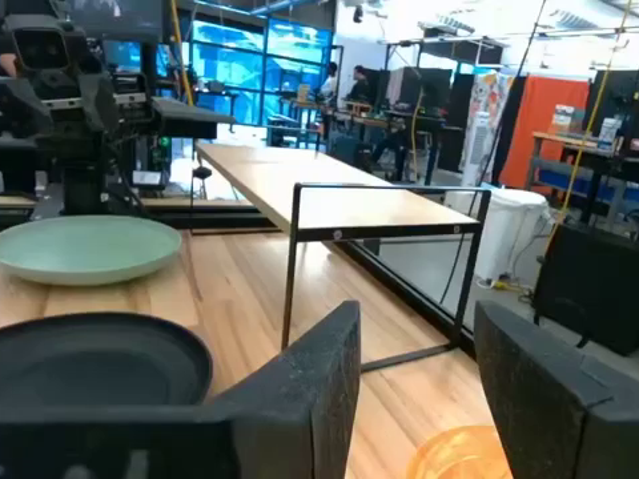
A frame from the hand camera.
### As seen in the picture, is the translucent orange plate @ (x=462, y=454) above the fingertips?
No.

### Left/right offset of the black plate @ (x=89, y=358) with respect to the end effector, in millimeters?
For the black plate @ (x=89, y=358): 256 mm left.

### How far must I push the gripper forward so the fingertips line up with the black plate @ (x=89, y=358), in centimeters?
That'd be 20.6 cm.

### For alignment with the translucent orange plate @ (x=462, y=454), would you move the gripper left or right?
For the translucent orange plate @ (x=462, y=454), it's right.

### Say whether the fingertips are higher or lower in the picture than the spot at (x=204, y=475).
In the picture, the fingertips appear higher than the spot at (x=204, y=475).

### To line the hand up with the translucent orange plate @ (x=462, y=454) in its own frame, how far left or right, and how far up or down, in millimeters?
Move 52 mm right and 213 mm down.

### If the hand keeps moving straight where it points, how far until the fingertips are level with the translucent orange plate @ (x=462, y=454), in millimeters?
157 mm.

